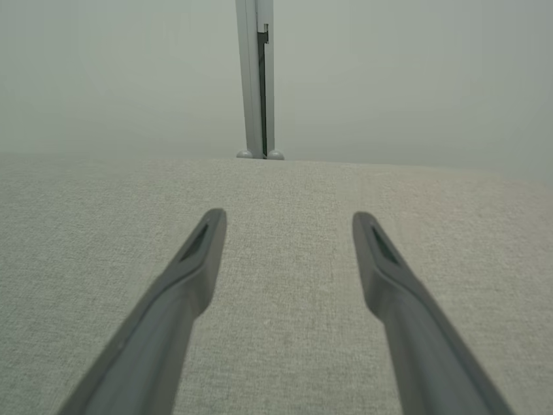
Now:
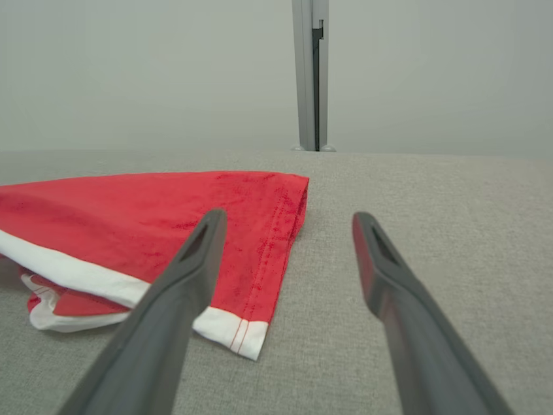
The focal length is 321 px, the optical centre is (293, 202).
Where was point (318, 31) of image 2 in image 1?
[263, 35]
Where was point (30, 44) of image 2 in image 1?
out of view
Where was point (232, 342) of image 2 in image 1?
hidden
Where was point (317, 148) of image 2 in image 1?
[265, 153]
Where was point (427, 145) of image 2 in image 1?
[371, 152]
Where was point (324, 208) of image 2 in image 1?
[253, 222]
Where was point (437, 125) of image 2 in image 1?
[380, 133]
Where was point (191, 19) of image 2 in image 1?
[129, 15]
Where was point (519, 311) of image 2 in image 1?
hidden
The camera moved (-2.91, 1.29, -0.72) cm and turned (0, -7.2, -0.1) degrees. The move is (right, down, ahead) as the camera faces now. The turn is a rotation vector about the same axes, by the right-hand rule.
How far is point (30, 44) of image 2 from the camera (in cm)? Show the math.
Match in image 1: out of view, so can't triangulate
Estimated depth ≈ 74.2 cm
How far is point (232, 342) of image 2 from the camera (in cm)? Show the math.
Match in image 1: hidden, so can't triangulate
Estimated depth ≈ 18.8 cm
